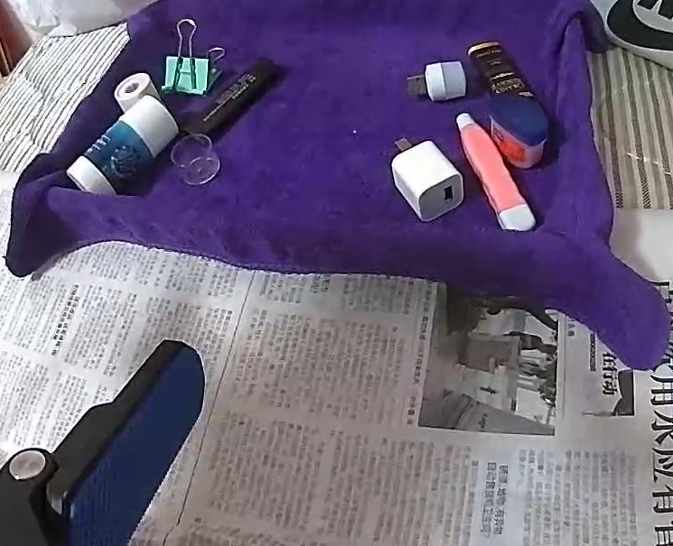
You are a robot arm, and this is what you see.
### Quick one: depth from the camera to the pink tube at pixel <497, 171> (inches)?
10.9

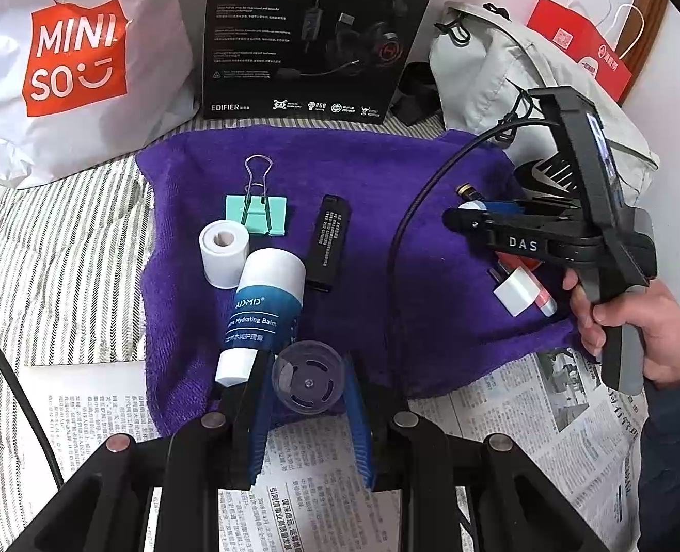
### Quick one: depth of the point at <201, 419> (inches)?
2.9

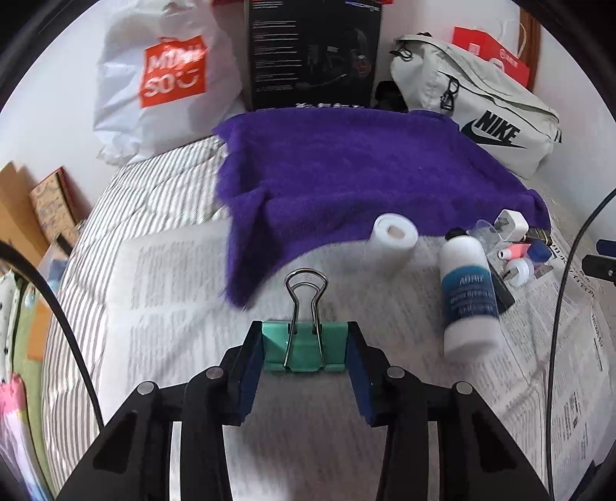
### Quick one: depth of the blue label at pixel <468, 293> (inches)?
4.2

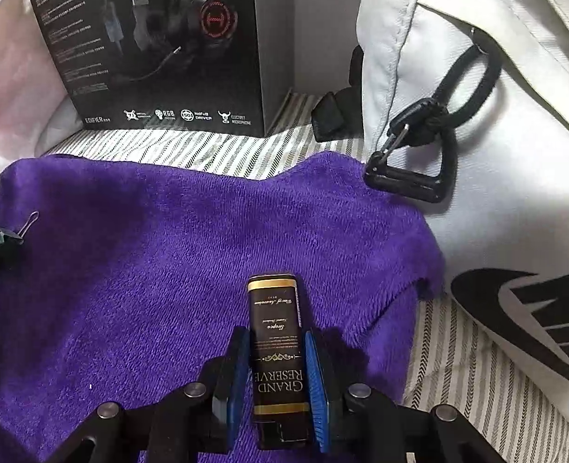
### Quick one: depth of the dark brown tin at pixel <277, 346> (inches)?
4.4

